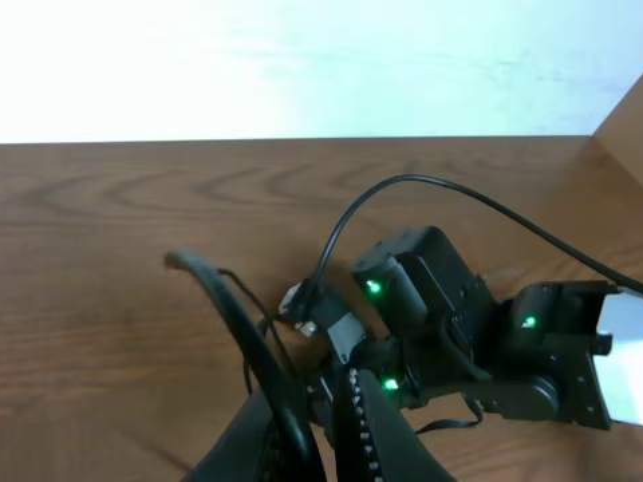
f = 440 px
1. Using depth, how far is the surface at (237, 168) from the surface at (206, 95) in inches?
4.2 inches
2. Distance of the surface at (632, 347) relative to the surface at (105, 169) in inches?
22.7 inches
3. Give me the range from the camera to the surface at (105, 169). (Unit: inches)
22.2 inches
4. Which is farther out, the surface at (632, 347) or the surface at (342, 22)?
the surface at (342, 22)
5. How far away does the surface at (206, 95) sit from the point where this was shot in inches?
23.4 inches
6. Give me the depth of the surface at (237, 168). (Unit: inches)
24.7 inches
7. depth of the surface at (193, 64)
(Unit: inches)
21.9 inches
